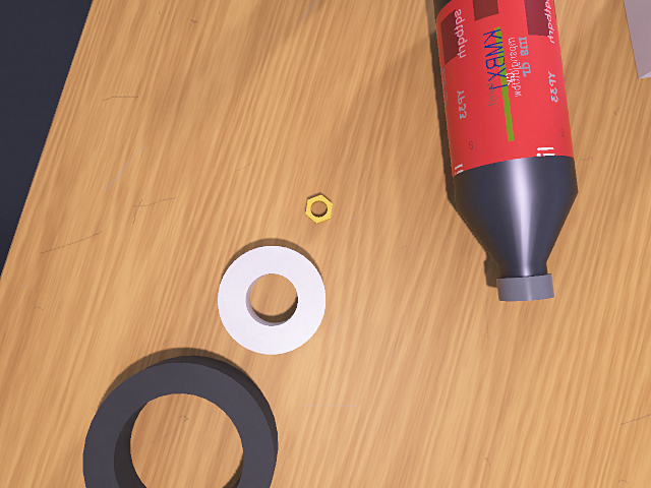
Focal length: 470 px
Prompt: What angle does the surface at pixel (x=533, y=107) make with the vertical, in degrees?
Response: 87

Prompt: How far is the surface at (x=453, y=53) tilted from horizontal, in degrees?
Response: 67

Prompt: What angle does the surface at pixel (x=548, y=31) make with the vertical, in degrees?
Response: 57

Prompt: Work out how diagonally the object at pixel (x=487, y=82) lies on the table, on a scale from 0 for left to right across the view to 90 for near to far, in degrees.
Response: 85

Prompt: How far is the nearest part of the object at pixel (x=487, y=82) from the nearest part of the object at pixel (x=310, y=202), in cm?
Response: 7.5

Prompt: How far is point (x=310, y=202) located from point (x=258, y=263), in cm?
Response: 5.1

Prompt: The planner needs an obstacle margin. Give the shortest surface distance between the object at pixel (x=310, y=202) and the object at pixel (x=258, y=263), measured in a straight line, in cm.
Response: 2.2

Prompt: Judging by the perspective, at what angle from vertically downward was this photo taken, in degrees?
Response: 3

